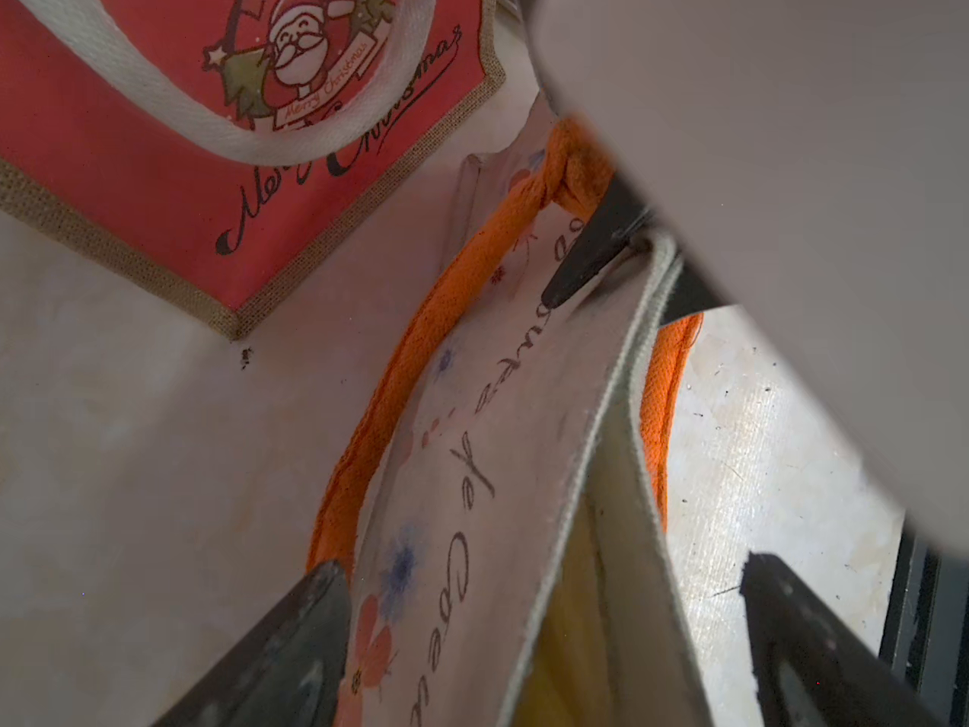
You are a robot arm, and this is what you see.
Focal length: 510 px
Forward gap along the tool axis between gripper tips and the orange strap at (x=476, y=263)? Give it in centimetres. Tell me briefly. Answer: The orange strap at (x=476, y=263): 10.2 cm.
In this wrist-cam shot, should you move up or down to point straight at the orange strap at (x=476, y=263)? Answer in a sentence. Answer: The answer is up.
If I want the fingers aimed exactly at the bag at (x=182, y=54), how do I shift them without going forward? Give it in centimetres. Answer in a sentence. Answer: Translate 13.8 cm to the left and 7.8 cm up.
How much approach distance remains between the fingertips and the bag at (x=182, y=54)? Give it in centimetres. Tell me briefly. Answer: 15.4 cm in the pointing direction.
